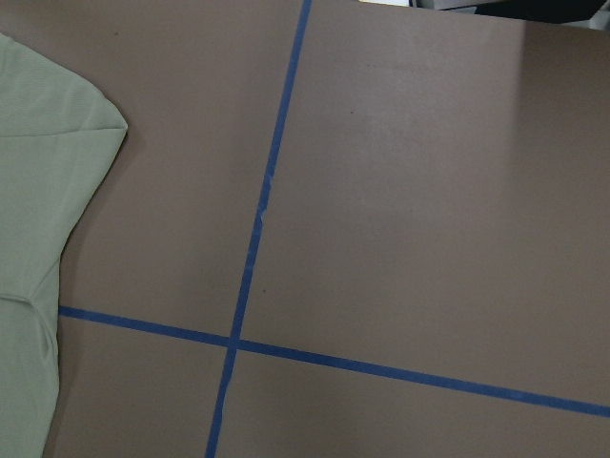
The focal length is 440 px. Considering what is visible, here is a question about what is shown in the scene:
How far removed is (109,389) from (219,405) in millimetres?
115

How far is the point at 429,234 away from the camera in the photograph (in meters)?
0.454

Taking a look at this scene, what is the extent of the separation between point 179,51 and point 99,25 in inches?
4.19

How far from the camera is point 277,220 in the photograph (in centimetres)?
46.7

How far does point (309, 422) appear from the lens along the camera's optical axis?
0.429m

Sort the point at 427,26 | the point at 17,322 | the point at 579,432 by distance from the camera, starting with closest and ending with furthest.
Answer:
the point at 579,432 < the point at 17,322 < the point at 427,26

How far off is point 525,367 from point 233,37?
18.51 inches

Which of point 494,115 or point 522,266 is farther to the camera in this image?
point 494,115

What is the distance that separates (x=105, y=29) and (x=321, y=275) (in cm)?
38.8

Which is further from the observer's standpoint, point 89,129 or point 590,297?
point 89,129

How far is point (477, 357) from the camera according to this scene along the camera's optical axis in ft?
1.411

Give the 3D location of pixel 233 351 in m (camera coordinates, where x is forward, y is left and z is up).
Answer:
(0.445, 0.073, -0.125)

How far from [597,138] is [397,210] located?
222 millimetres

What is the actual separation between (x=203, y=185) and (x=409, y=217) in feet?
0.731

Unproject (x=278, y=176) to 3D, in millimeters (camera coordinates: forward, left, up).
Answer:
(476, 30, 55)

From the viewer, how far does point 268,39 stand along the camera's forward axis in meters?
0.506

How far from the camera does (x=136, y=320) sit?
1.500 ft

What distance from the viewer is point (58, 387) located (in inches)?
17.52

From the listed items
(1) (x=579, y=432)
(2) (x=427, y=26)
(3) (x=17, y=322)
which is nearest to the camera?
(1) (x=579, y=432)

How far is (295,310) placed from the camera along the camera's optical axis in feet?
1.473

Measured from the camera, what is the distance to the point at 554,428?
0.414 m

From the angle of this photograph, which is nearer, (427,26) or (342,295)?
(342,295)

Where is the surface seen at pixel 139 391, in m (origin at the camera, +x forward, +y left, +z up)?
(0.444, 0.168, -0.165)
